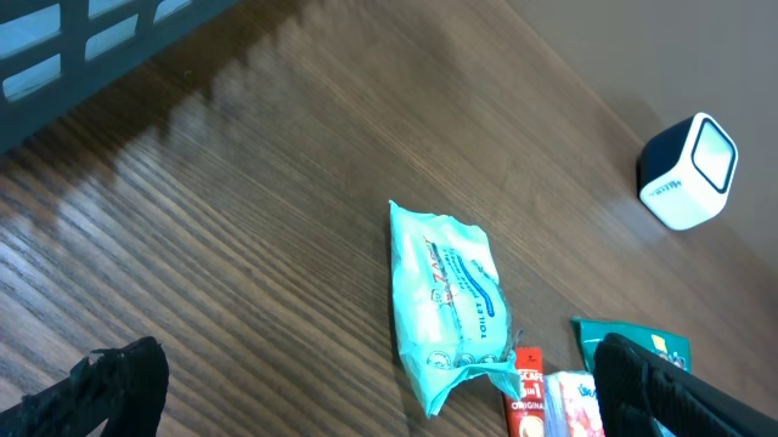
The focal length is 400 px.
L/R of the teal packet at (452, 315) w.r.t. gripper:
Right.
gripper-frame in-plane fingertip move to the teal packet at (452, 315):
Right by 0.03 meters and down by 0.06 meters.
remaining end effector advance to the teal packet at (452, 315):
0.09 meters.
